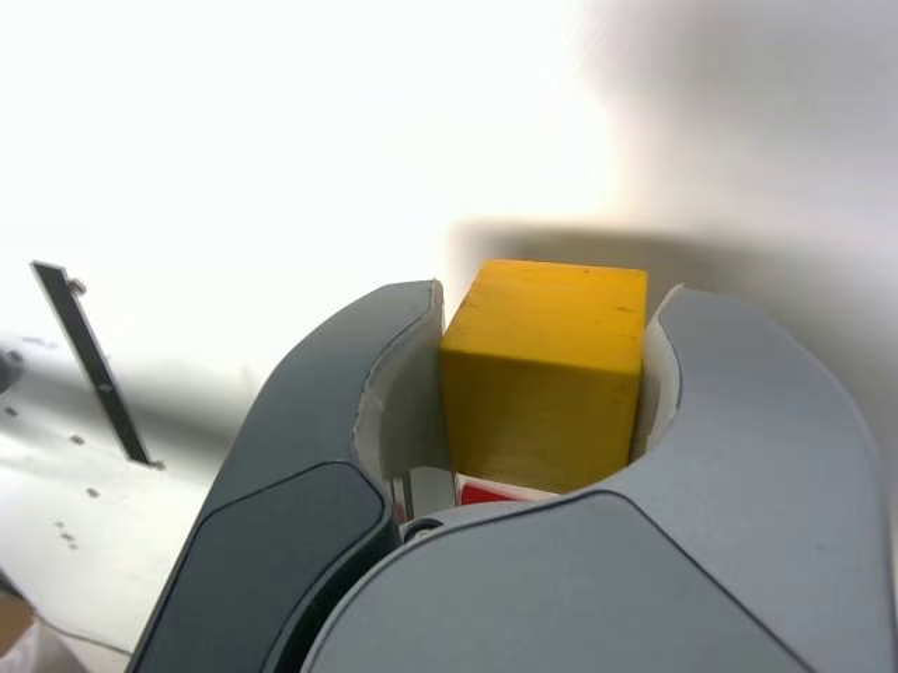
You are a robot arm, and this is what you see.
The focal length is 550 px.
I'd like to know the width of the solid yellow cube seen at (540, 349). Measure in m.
My estimate is 0.038 m.

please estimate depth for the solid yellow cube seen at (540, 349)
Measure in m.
I'd estimate 0.106 m.

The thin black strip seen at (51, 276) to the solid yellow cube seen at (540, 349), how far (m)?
Just about 0.269 m.

